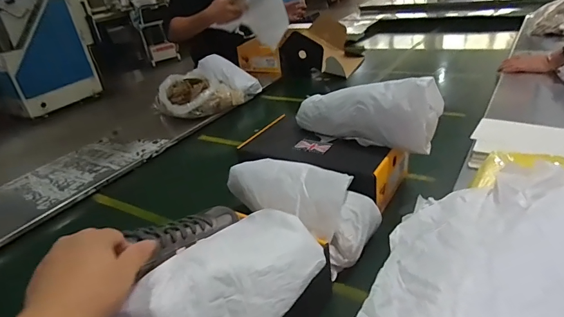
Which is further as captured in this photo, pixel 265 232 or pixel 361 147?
pixel 361 147

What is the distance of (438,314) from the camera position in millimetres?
400

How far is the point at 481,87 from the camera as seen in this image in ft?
4.598

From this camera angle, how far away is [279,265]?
0.420m

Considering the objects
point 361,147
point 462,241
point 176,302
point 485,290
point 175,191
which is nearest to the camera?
point 176,302

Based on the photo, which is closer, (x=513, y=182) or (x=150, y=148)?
(x=513, y=182)

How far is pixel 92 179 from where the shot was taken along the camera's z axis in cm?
98.4

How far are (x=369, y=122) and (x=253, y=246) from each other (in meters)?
0.404

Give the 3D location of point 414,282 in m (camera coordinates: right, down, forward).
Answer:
(0.159, 0.149, 0.454)

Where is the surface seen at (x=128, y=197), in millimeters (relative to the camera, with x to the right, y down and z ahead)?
(-409, 104, 1007)

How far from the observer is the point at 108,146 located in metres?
1.155

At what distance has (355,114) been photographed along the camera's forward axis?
741 mm

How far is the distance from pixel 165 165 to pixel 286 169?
1.832 feet

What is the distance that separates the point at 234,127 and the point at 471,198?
947 mm

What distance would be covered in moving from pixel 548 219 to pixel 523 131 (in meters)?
0.378

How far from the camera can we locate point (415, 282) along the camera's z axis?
45.3cm

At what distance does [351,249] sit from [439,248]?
0.427ft

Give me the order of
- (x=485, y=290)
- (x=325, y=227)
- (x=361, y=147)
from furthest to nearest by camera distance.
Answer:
(x=361, y=147)
(x=325, y=227)
(x=485, y=290)

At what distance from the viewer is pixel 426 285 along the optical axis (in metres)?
0.444

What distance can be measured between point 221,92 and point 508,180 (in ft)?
3.164

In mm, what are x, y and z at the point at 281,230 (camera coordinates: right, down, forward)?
(0, 88, 462)

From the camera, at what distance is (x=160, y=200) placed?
1.049 metres

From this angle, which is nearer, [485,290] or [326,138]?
[485,290]
